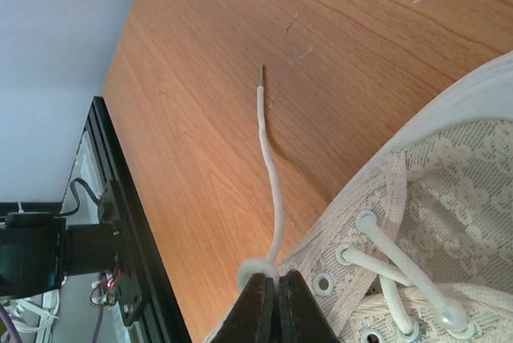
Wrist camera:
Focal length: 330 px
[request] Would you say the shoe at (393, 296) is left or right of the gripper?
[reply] right
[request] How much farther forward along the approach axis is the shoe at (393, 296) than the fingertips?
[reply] 0.7in
